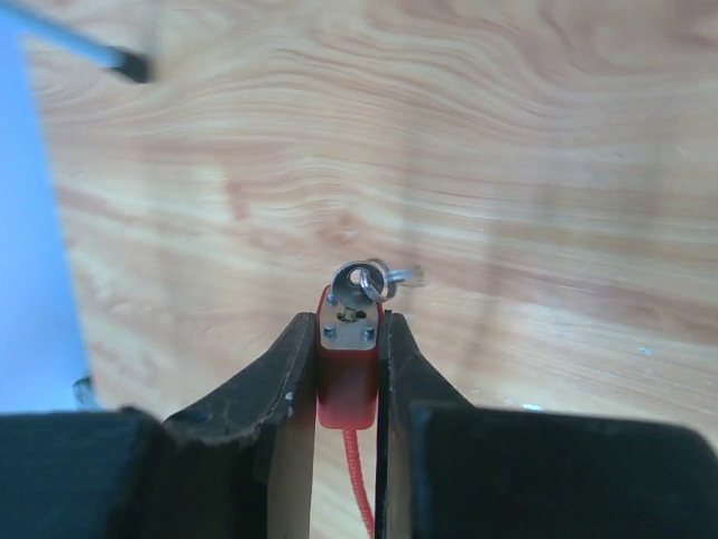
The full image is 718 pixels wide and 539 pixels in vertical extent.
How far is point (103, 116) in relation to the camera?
0.395m

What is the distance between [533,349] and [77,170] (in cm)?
44.3

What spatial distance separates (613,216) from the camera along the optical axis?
16.9 cm

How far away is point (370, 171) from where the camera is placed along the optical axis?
0.232 metres

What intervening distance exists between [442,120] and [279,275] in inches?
5.66

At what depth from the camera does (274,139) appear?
0.270m

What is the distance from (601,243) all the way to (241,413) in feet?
0.486

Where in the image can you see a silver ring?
(362, 280)

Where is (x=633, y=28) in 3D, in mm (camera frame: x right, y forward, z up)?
(88, 151, 77)

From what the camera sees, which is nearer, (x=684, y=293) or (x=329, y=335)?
(x=329, y=335)

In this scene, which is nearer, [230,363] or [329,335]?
[329,335]

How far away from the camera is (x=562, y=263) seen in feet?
0.604

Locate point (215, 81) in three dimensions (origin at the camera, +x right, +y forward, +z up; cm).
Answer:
(-8.7, 29.1, 11.4)

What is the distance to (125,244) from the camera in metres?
0.428

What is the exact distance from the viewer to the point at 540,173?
18.1 centimetres

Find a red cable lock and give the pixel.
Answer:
(348, 376)

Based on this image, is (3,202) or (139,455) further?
(3,202)

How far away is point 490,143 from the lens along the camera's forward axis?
0.625 ft

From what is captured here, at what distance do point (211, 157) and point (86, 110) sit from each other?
183 millimetres
